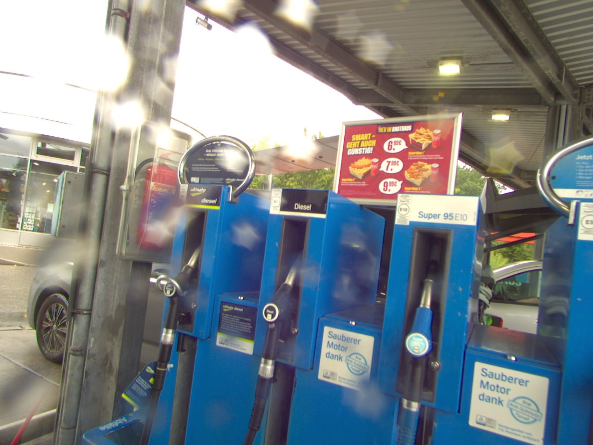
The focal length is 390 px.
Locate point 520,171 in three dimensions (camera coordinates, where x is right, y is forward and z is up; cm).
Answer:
(801, 1452, 174)

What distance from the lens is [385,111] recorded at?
1.24 m

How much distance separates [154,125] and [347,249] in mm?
1194

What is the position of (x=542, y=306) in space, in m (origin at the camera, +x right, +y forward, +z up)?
(0.84, 1.37, -0.28)

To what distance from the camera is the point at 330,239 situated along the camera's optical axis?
3.88ft

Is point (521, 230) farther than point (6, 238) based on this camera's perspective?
No

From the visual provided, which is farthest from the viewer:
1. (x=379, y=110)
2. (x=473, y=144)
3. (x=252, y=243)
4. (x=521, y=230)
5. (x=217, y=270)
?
(x=217, y=270)

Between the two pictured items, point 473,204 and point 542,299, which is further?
point 542,299

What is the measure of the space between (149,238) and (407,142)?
1168mm

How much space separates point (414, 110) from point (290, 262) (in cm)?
86

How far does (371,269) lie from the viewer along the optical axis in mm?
1568

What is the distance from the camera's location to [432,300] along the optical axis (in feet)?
7.46

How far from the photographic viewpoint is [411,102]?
1.34m

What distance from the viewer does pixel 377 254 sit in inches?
64.5

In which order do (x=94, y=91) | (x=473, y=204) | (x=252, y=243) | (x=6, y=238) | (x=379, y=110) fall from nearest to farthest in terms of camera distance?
(x=473, y=204) → (x=379, y=110) → (x=252, y=243) → (x=94, y=91) → (x=6, y=238)

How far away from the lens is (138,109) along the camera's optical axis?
199 centimetres

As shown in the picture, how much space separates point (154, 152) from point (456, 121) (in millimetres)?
1357

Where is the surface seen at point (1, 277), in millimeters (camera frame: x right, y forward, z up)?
(-6115, 7665, -1092)

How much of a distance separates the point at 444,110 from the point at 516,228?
122 centimetres

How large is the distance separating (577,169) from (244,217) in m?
8.18

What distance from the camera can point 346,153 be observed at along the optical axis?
1.50m

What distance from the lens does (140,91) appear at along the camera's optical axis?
201cm

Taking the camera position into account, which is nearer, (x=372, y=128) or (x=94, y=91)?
(x=372, y=128)
